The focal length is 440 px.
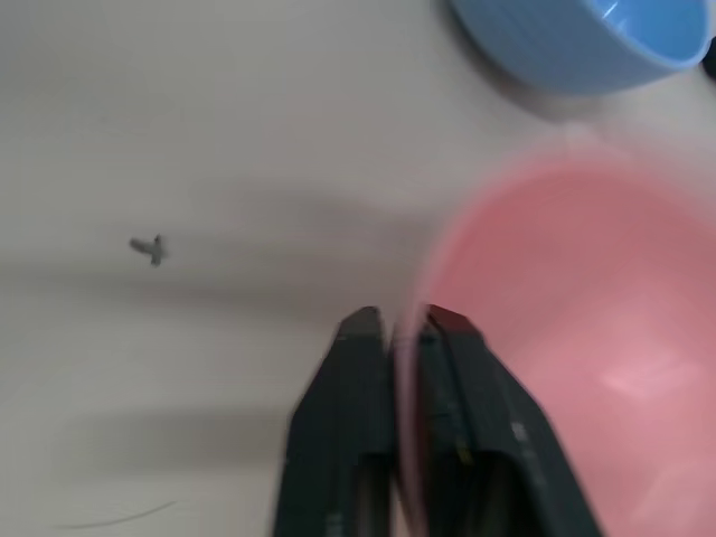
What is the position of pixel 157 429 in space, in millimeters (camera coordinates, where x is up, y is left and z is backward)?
(-39, 47, -107)

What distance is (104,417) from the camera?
0.337ft

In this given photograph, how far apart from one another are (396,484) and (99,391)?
3.03 inches

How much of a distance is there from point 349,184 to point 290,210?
0.03 metres

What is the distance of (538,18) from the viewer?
14.6 centimetres

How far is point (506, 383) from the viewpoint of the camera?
0.07 meters

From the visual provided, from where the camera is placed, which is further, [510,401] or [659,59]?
[659,59]

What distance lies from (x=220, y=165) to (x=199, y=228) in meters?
0.02

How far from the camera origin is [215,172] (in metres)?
0.13

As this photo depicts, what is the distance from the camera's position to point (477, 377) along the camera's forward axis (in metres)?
0.07

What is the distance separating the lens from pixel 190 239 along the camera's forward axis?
0.12 meters

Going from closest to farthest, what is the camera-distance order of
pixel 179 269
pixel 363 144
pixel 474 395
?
pixel 474 395 → pixel 179 269 → pixel 363 144

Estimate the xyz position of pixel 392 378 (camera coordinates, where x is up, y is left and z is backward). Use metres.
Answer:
(-0.018, -0.006, -0.071)

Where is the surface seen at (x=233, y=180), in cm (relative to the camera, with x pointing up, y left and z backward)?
(2.6, 3.6, -13.2)

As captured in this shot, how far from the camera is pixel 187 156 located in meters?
0.13

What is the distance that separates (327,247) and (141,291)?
55 mm

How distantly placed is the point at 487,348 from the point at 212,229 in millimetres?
85

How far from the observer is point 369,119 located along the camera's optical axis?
162 mm

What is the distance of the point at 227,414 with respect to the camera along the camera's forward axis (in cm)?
11.3

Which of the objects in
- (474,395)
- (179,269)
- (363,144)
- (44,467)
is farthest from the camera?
(363,144)

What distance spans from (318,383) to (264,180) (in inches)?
3.34

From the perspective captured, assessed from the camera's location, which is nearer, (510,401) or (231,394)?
(510,401)
